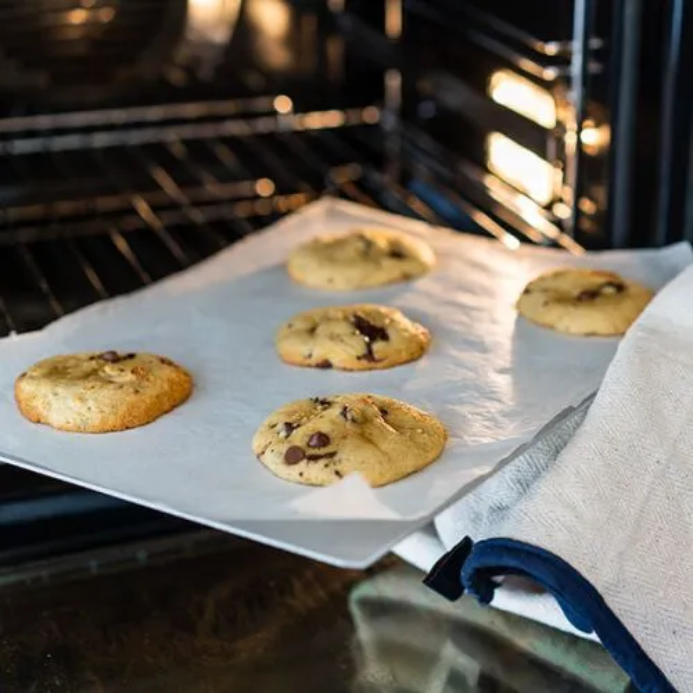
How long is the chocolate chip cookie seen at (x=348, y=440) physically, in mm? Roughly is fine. 89
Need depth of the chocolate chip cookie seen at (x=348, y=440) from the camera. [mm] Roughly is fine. 945
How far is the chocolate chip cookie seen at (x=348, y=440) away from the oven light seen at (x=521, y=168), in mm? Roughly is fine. 330
